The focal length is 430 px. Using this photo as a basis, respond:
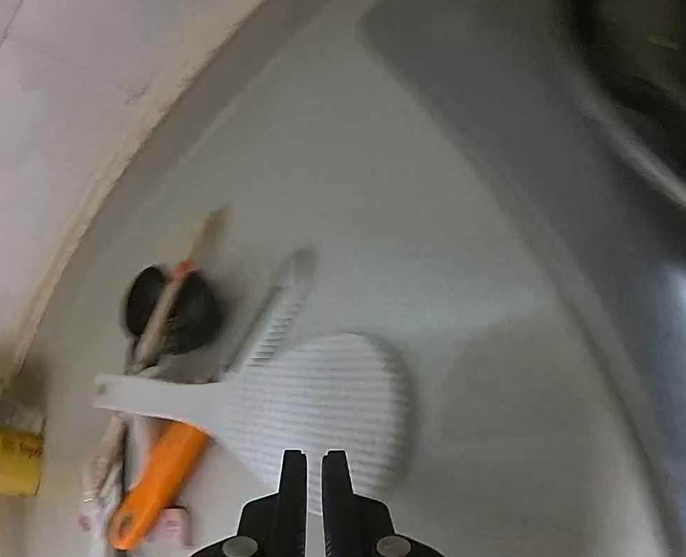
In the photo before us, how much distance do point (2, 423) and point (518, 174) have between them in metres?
0.582

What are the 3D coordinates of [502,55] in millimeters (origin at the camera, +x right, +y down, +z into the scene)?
(68, -96, 156)

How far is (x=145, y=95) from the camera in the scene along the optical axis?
299 millimetres

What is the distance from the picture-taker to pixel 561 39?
0.137 metres

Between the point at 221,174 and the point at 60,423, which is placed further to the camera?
the point at 60,423

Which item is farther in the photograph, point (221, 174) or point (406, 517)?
point (221, 174)

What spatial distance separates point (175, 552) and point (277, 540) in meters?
0.166

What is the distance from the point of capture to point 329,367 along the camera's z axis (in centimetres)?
16.5

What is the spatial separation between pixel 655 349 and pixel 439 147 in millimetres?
119

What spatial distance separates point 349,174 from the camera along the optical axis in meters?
0.207

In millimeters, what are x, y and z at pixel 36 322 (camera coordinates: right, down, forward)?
(-361, 39, 417)

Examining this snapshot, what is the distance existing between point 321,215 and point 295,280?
3.4 centimetres

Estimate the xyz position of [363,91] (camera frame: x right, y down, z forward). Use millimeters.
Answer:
(13, -104, 224)

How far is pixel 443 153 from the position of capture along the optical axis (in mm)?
175

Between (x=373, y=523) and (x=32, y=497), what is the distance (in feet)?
1.913

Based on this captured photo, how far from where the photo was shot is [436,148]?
0.178 m

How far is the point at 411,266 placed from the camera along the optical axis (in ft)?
0.541

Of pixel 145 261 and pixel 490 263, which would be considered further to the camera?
pixel 145 261

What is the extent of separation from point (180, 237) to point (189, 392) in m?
0.143

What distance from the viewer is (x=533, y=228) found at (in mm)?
131

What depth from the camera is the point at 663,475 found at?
81 mm

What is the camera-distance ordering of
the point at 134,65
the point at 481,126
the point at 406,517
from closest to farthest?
the point at 406,517
the point at 481,126
the point at 134,65

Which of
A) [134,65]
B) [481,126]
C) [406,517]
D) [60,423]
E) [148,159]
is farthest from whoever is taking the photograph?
[60,423]
